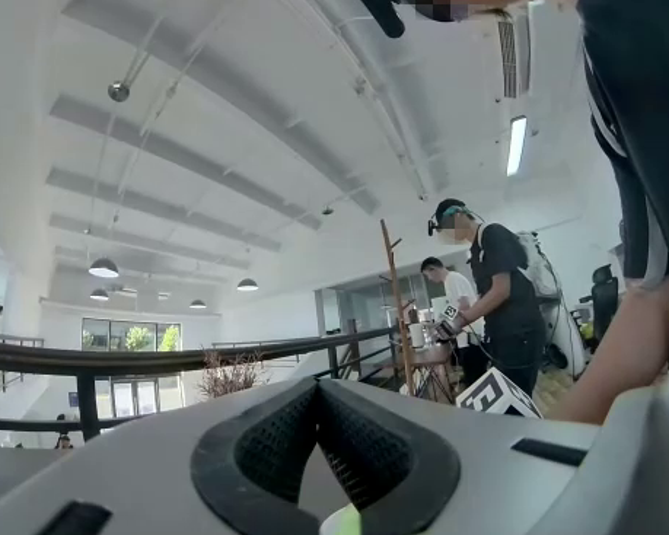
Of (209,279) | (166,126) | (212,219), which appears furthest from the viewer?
(209,279)

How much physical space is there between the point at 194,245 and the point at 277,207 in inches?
108.53

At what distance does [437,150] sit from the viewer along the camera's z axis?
3186mm

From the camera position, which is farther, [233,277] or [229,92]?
[233,277]

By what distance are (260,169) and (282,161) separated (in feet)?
1.419

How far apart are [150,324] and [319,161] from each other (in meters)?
6.629

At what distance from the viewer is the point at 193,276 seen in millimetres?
6229

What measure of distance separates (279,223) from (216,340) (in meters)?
4.442

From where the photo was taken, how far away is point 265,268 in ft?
20.080

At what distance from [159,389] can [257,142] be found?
8.104 m

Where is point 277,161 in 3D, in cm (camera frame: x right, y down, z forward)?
(-90.5, -174.5, 330.8)

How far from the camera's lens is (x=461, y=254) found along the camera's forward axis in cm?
419.6

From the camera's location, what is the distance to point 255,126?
7.574ft

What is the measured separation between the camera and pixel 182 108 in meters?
2.024

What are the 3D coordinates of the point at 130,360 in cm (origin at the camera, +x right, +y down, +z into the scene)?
(-68.4, 31.6, 53.0)

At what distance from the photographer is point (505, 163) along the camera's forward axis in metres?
3.346

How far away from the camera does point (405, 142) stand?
110.06 inches

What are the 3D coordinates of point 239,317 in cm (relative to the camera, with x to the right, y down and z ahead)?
(-286.7, 151.1, 620.5)

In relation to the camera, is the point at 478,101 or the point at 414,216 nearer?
the point at 478,101

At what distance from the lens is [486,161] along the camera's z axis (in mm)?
3335

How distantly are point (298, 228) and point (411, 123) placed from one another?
3577 millimetres

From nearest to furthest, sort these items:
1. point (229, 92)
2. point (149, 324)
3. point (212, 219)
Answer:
point (229, 92) → point (212, 219) → point (149, 324)

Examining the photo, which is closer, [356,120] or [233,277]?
[356,120]
